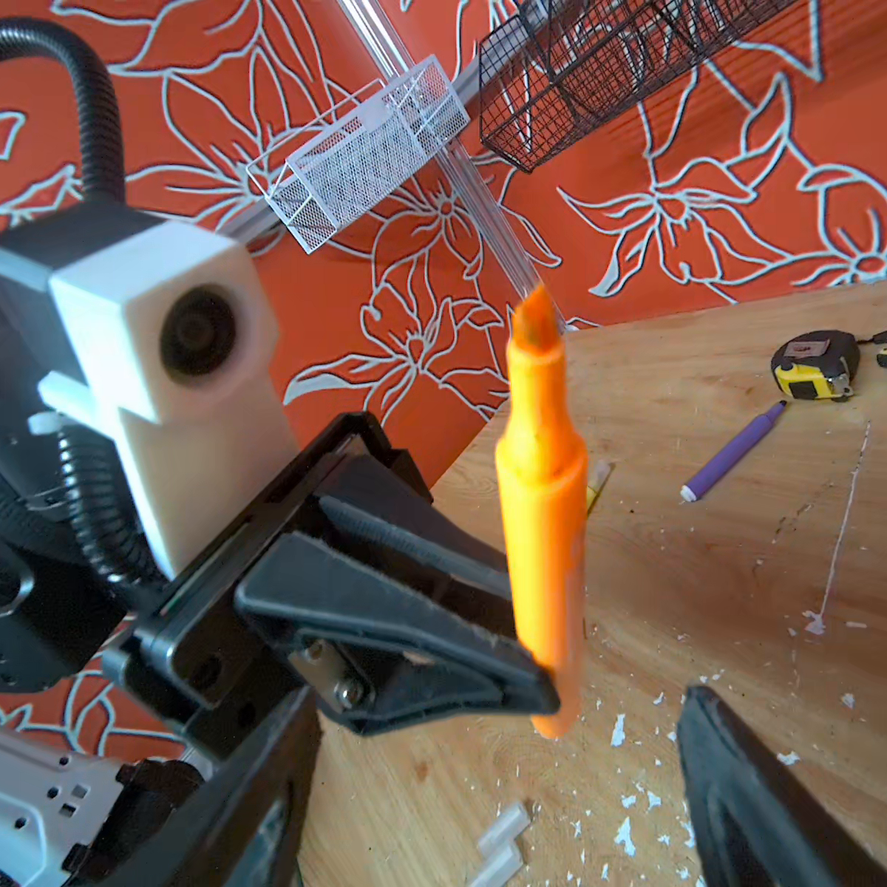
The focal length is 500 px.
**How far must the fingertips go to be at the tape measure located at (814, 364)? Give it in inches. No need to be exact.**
17

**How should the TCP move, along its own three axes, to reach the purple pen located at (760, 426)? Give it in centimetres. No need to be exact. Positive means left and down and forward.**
-24, 11, 33

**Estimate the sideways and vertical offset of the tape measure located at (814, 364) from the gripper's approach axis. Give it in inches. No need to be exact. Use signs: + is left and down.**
-11, 2

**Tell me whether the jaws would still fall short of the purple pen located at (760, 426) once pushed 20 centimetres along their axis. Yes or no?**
yes

